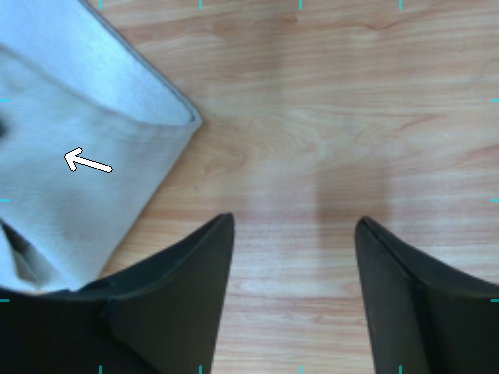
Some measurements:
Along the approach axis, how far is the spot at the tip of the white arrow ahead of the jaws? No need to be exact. 0.11 metres
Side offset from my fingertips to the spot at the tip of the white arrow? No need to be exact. left 0.18 metres
